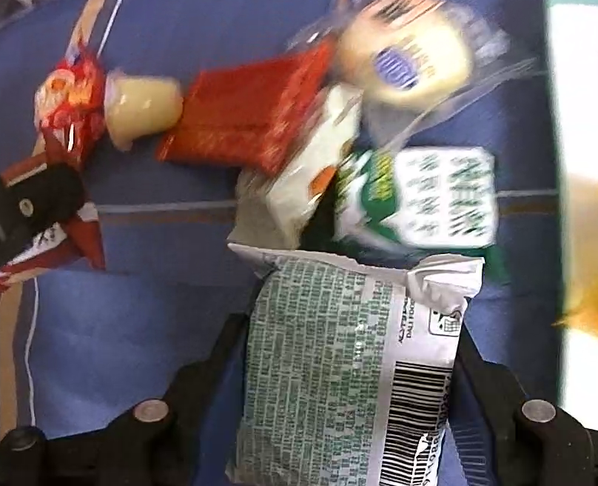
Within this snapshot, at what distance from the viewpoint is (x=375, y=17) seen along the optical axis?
173 millimetres

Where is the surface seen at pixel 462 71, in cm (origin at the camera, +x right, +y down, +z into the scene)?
(6.5, -6.8, 16.4)

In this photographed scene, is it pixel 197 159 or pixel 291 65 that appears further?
pixel 197 159

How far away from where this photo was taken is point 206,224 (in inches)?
9.22

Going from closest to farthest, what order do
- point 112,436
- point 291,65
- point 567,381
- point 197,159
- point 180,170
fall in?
point 112,436, point 567,381, point 291,65, point 197,159, point 180,170

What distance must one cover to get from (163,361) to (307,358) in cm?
14.5

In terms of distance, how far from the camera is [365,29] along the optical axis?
173mm

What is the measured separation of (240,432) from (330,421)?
0.075 ft

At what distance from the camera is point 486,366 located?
0.300 feet

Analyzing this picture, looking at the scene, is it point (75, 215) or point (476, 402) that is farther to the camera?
point (75, 215)

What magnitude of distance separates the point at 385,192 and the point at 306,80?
0.189 feet

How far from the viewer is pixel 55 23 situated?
1.160 feet

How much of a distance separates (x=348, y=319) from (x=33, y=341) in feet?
0.832

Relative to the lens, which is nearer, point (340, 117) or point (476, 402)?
point (476, 402)

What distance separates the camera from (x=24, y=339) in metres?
0.268

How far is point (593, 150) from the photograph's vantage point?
169 millimetres

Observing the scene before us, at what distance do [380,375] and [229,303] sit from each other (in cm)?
12.9

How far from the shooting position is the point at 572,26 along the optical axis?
0.583 feet

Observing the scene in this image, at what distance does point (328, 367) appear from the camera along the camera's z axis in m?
0.104

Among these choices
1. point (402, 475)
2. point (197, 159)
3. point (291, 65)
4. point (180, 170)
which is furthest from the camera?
point (180, 170)

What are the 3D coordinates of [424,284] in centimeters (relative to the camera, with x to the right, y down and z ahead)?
(2.9, 1.0, 10.4)

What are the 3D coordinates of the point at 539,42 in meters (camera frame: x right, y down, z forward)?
(0.121, -0.100, 0.191)

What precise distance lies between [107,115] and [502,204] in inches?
8.30
